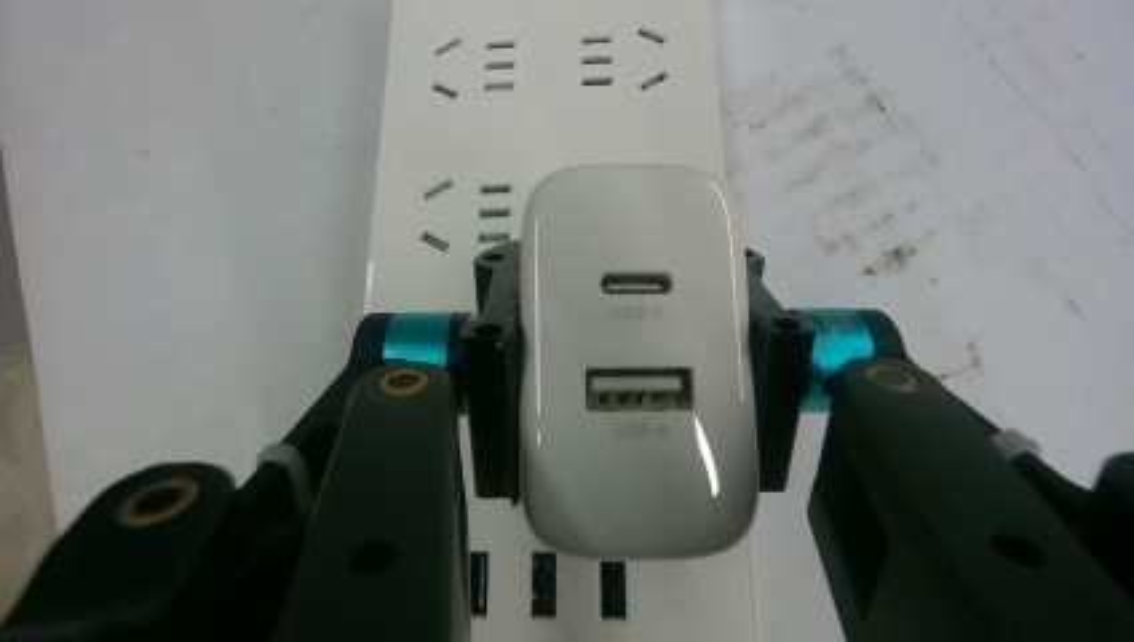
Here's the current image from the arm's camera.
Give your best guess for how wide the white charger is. 34 mm
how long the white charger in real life 61 mm
